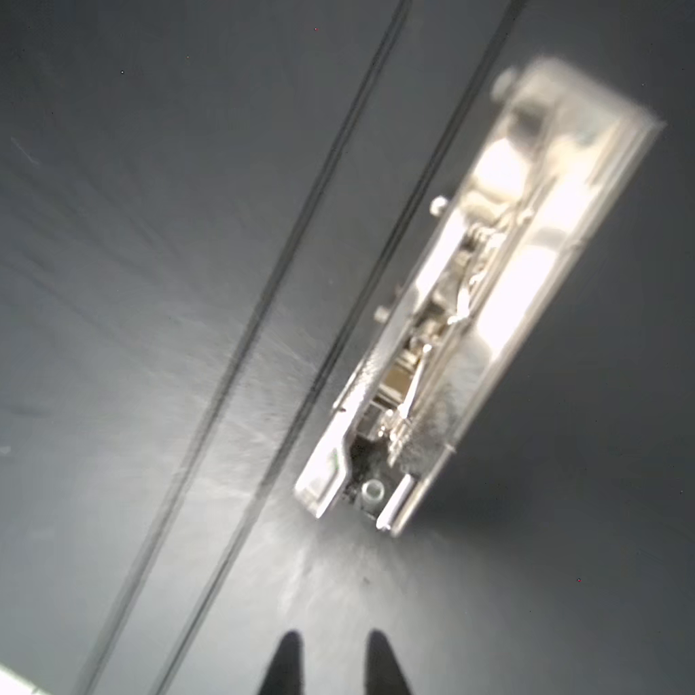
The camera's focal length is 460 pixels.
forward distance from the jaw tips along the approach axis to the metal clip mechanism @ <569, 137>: 48 mm
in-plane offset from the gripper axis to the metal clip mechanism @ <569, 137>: 51 mm to the right, 90 mm up
